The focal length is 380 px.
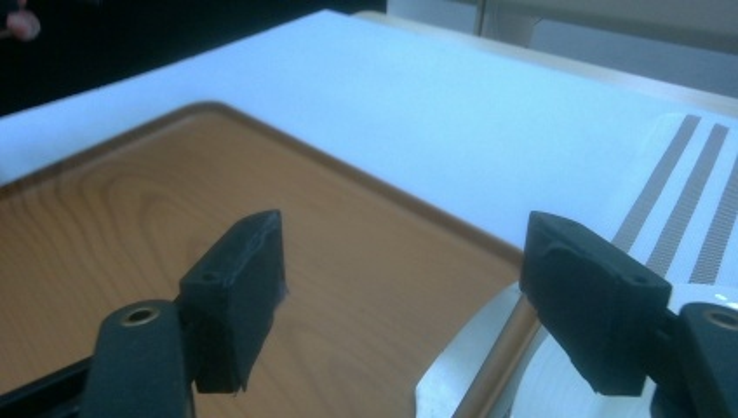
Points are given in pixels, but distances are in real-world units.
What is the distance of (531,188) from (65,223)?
13.84 inches

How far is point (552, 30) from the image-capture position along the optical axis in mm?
1531

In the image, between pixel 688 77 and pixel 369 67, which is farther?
pixel 688 77

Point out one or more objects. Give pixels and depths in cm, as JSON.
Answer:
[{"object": "tray", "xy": [176, 235], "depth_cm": 26.5}]

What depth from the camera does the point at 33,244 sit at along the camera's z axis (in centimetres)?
26.1

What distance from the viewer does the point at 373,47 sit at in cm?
50.5

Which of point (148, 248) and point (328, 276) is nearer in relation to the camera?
point (328, 276)

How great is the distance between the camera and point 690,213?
0.874 feet

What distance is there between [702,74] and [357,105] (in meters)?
1.68

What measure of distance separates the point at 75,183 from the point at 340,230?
23.0 centimetres

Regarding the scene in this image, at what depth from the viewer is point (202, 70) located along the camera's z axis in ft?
1.54

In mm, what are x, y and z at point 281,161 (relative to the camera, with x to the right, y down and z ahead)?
(-74, -42, 324)

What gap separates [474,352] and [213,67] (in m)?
0.46

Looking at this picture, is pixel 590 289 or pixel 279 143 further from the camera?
pixel 279 143

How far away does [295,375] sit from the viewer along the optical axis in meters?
0.19

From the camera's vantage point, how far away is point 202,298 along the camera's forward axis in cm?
6.6

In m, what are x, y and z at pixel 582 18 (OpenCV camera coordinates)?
(0.758, -0.678, 1.322)

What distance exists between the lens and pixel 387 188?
28.2 centimetres
